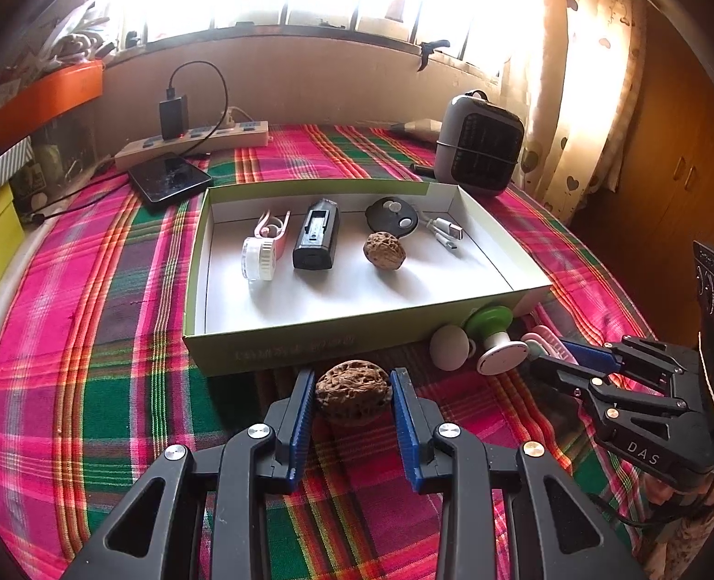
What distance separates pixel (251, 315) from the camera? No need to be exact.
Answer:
16 cm or so.
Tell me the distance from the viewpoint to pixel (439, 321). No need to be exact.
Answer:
16 cm, roughly.
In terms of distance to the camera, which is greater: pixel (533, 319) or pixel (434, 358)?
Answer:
That's pixel (533, 319).
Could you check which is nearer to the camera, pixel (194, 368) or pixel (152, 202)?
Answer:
Pixel (194, 368), I think.
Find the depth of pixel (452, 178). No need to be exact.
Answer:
Roughly 34 cm from the viewpoint.
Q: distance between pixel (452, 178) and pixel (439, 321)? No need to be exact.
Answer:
Around 25 cm, point to point.
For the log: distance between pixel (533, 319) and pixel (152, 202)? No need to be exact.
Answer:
Approximately 37 cm.
